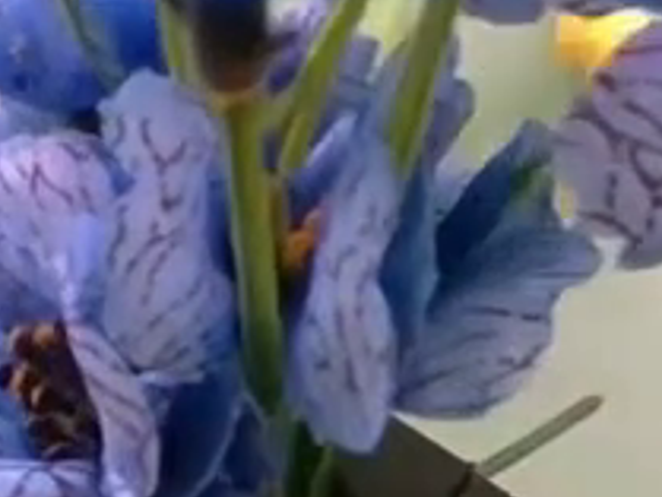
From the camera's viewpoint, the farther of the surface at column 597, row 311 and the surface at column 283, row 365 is the surface at column 597, row 311.
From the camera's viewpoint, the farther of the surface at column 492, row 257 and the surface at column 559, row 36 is the surface at column 559, row 36.
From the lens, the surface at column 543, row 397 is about twenty-five centimetres away.
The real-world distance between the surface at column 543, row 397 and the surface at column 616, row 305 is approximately three centimetres.
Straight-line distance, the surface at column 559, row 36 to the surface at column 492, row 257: seventeen centimetres.
